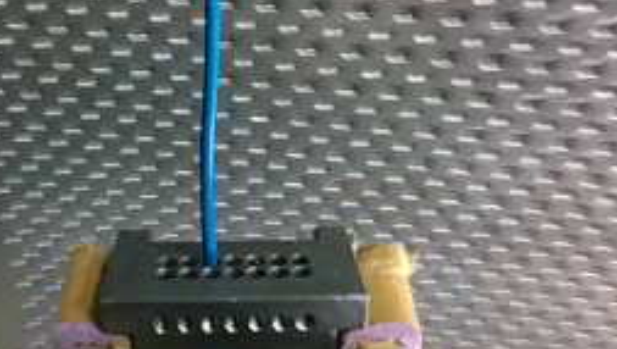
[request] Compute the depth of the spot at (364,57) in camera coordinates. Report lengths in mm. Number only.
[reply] 337
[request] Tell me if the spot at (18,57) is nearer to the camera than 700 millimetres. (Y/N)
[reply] Y
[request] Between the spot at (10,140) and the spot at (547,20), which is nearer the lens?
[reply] spot at (547,20)
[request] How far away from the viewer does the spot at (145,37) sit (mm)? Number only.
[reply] 340
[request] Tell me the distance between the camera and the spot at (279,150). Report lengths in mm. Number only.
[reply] 373
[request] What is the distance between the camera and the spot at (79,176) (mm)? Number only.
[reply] 398
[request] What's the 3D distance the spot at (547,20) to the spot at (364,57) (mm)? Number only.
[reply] 77
